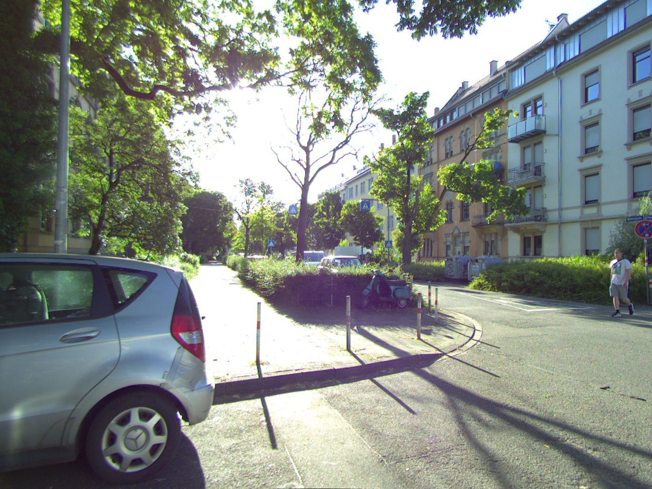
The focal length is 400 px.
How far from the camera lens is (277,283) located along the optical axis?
40.5 feet

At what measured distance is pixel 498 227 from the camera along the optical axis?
1367 inches

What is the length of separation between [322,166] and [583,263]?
449 inches

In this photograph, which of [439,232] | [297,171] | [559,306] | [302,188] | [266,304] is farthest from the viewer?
[439,232]

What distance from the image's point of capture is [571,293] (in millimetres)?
15375

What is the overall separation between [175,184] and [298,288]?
44.7ft

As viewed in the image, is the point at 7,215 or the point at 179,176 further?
the point at 179,176

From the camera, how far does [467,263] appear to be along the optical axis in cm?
2285

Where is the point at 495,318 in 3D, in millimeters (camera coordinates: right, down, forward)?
(4317, 1818, 10237)

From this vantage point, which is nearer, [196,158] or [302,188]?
[302,188]

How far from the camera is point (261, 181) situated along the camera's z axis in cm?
4151

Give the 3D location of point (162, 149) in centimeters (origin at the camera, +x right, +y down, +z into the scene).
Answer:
(-746, -417, 1828)

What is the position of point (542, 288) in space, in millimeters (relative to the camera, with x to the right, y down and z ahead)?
(8920, 1750, 16635)

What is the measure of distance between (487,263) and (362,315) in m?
13.6

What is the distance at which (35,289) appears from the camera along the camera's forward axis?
142 inches

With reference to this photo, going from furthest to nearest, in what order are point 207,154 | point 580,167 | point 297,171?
point 580,167, point 207,154, point 297,171

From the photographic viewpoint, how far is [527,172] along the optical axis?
32.0 meters

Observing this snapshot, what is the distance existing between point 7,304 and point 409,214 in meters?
28.5

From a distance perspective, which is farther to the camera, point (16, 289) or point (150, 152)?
point (150, 152)

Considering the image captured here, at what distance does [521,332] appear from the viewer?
8.42 m

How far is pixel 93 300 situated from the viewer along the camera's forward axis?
9.44ft

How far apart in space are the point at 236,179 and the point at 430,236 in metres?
22.2

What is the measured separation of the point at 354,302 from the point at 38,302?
29.3ft
